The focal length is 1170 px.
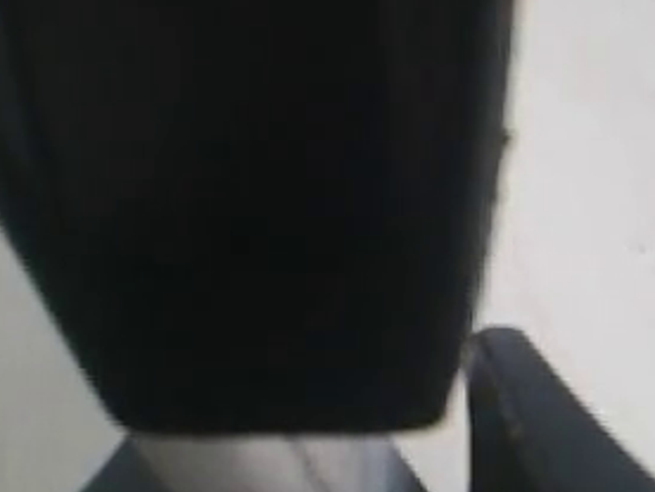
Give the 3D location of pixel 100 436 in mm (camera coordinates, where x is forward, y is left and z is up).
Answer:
(243, 45, -38)

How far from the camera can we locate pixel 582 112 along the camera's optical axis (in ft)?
1.483

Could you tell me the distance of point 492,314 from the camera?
32.8 cm

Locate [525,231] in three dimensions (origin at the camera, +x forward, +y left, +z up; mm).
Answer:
(368, -62, 5)

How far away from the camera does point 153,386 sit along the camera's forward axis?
0.228 feet

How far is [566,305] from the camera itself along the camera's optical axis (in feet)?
1.137

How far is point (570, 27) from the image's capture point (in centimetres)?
51.7

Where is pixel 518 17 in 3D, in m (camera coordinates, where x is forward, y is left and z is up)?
(0.502, -0.084, 0.099)

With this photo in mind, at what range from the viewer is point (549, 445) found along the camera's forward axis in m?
0.095

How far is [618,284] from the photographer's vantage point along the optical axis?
14.47 inches

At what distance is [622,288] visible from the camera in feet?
1.202

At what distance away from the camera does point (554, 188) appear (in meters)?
0.397
